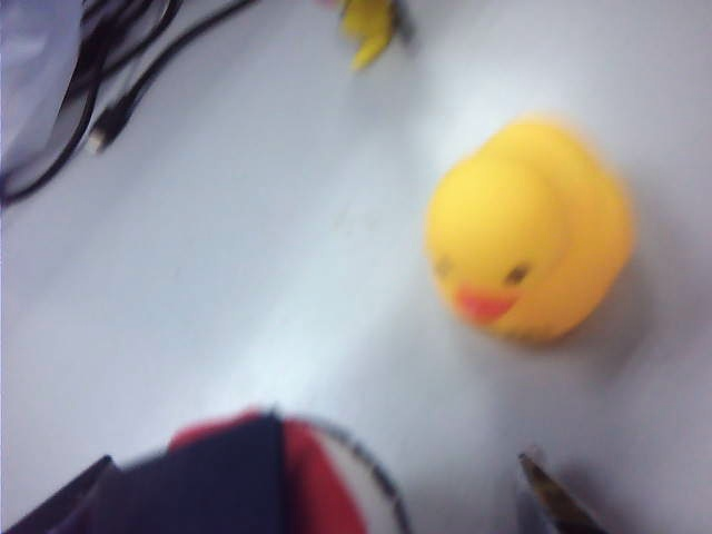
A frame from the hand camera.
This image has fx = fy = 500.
Give an estimate of the distance between the surface at (174, 492) and the yellow duck at (527, 229). 7 centimeters
How far off is the yellow duck at (527, 229) from whoever took this picture? 9 centimeters
Could you estimate how far the surface at (174, 492) is from the camera? 8 centimeters
